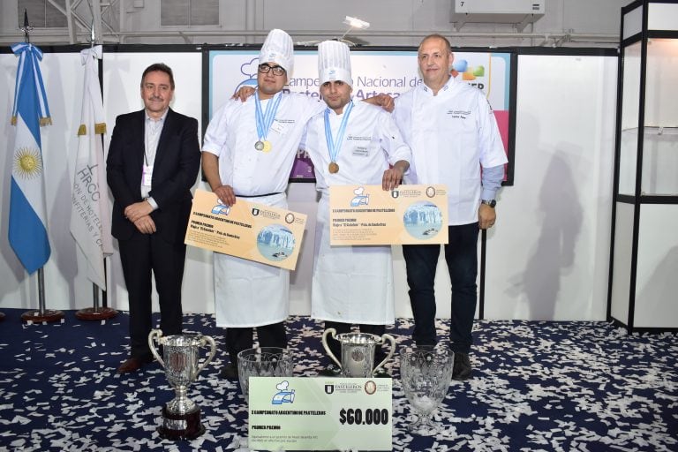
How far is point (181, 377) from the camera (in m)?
2.193
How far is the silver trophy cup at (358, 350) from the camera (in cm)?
219.1
